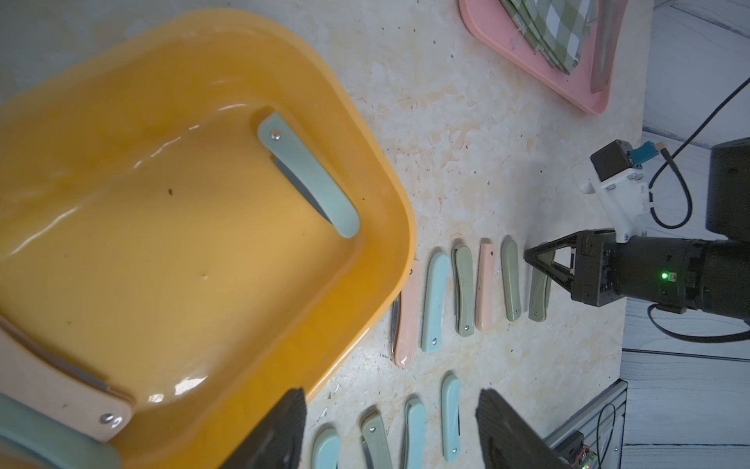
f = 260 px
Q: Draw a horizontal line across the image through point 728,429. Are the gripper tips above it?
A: Yes.
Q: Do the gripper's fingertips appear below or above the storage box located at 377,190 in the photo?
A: Below.
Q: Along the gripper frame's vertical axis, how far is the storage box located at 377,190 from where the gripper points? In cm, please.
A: 3.7cm up.
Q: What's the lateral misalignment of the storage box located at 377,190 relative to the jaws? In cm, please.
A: 0.3cm left.
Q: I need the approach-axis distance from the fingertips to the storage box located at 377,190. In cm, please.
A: Roughly 11.6cm.
